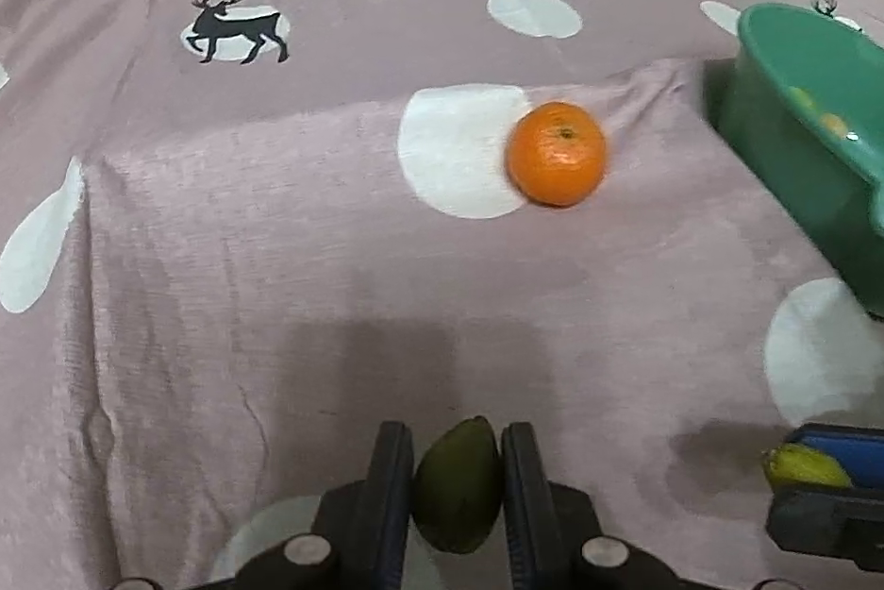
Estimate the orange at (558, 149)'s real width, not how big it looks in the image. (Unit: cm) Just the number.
4.3
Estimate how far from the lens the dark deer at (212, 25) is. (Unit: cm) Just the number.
31.3
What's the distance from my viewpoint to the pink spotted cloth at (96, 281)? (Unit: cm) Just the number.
17.0
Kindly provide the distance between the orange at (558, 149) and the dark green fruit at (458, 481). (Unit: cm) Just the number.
15.8
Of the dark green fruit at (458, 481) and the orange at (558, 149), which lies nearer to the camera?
dark green fruit
